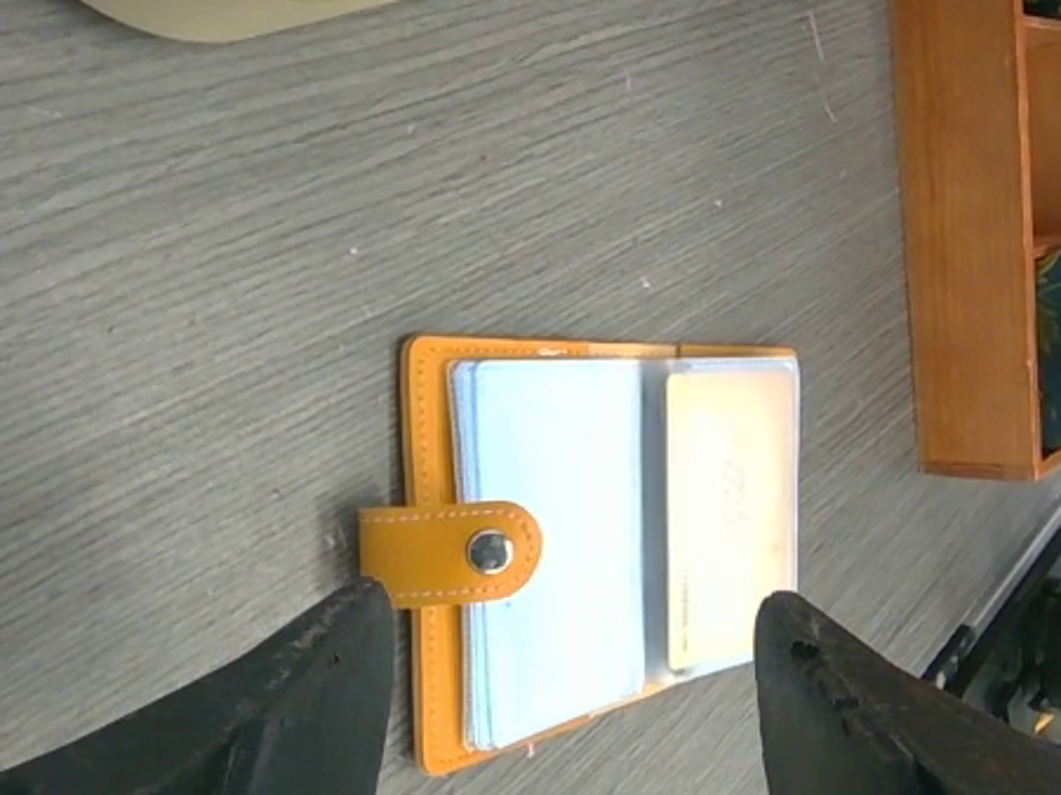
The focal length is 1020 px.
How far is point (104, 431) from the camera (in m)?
0.19
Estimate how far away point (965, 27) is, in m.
0.37
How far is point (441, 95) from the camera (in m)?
0.24
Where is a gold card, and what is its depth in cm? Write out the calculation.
Location: (728, 405)
Edges: (730, 368), (730, 659)
Size in the image = 659 - 368 = 291 px
Physical size ≈ 8.8 cm
Depth = focal length × physical size / size in the image = 1020 × 8.8 / 291 = 30.8 cm
